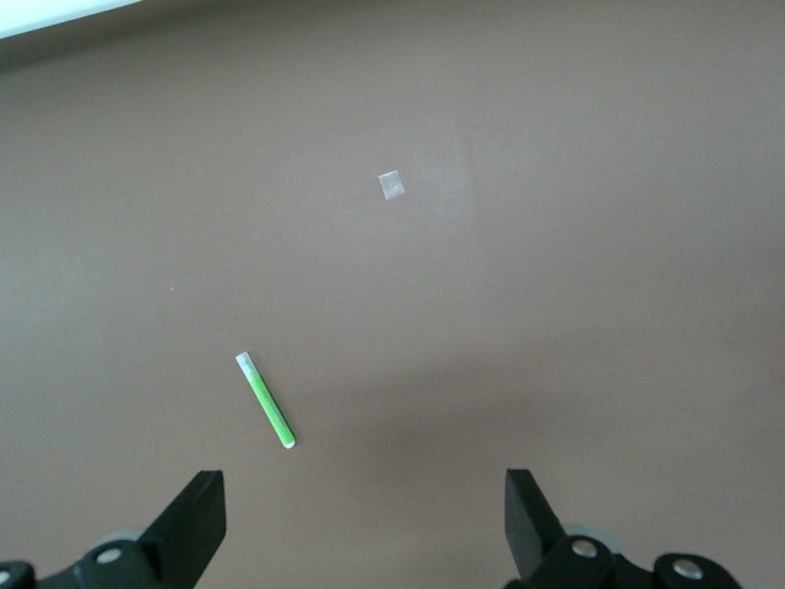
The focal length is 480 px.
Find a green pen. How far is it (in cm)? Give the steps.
Position in the image: (282, 428)
Edge pixels: (240, 354), (292, 447)
Span in the image = sqrt((292 - 240)^2 + (447 - 354)^2) = 107 px
Physical span ≈ 13.3 cm
Depth = focal length * physical span / span in the image = 480 * 13.3 / 107 = 59.7 cm
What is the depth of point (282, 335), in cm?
58.5
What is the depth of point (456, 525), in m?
0.591
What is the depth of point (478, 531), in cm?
58.9
